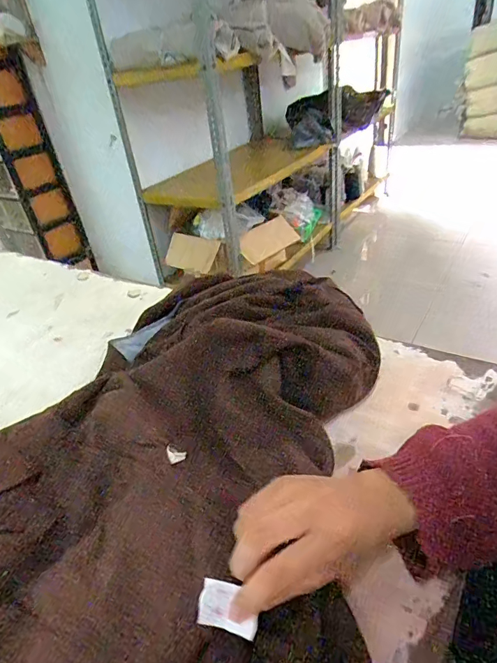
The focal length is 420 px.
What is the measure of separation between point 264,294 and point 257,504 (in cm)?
30.1

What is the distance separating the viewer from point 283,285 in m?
0.545

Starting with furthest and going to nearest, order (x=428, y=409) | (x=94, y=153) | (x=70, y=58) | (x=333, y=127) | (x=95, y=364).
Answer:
(x=333, y=127) > (x=94, y=153) > (x=70, y=58) > (x=95, y=364) > (x=428, y=409)

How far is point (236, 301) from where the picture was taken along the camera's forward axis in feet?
1.701

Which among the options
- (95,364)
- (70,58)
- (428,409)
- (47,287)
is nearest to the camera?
(428,409)

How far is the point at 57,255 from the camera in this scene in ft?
7.044

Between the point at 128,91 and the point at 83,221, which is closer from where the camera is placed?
the point at 128,91

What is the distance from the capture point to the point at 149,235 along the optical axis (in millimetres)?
1860

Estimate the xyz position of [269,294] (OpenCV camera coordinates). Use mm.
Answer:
(26, -46, 523)

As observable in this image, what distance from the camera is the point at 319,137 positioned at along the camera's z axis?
80.81 inches

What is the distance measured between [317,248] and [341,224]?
55.7cm

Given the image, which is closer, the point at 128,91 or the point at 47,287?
the point at 47,287

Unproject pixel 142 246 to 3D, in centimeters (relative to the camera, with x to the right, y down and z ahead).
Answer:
(-54.2, -43.8, 214.5)

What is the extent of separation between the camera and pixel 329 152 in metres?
2.110

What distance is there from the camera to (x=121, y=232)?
2111 millimetres

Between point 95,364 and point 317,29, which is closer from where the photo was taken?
point 95,364

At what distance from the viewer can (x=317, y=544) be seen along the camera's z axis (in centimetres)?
24.4

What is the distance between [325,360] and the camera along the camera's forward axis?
42.0 cm

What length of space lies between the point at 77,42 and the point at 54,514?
5.710 feet

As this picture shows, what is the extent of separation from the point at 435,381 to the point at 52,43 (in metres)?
1.852

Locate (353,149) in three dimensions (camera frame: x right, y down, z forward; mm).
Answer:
(637, -1106, 2538)

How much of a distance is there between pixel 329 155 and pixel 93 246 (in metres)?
1.304

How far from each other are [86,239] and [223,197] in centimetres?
97.0
